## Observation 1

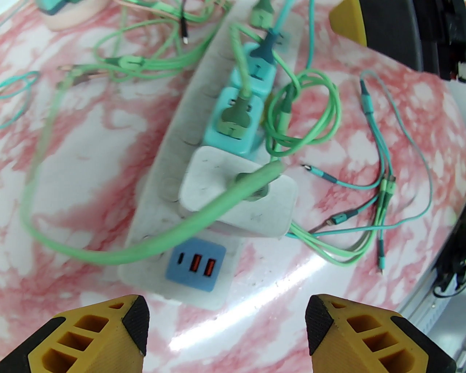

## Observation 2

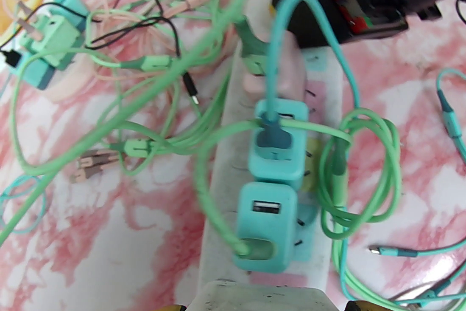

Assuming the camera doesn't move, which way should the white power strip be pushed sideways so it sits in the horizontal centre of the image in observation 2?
Left.

